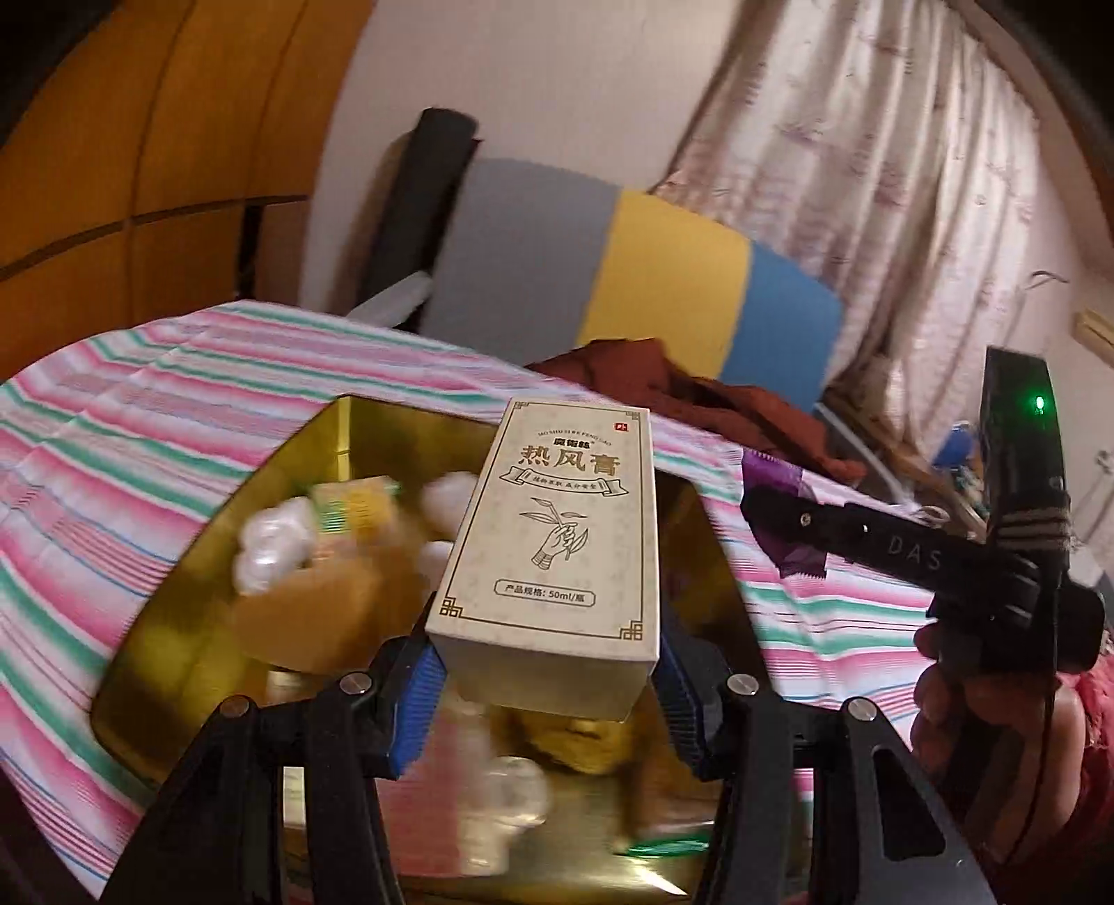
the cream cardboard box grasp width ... 5 cm
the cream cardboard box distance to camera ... 9 cm
